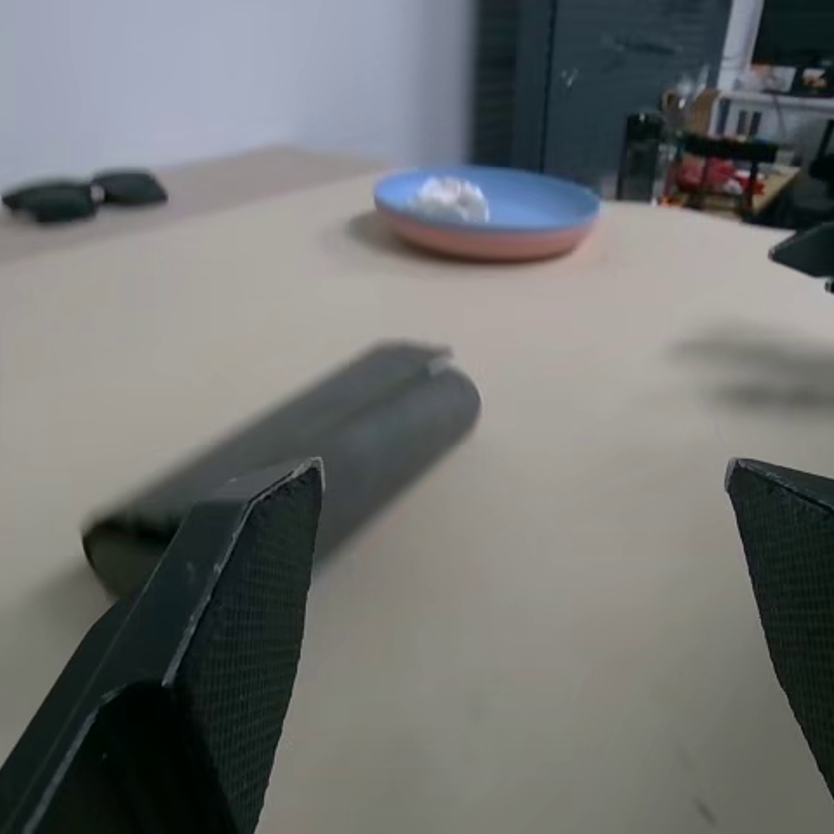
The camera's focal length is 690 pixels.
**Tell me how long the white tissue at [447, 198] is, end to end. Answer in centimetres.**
I'd say 6 cm.

